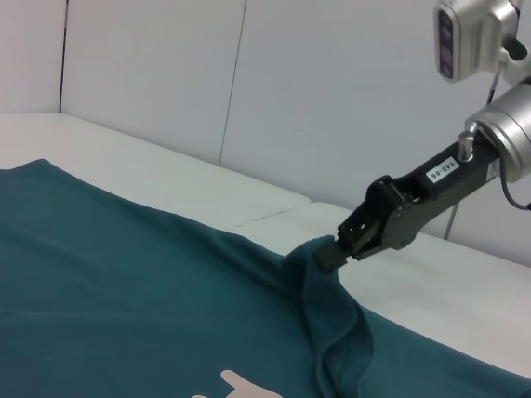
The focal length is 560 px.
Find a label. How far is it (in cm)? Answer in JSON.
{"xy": [447, 166], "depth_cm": 44.0}
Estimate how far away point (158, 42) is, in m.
0.977
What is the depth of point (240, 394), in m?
0.341
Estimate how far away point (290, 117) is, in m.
0.872
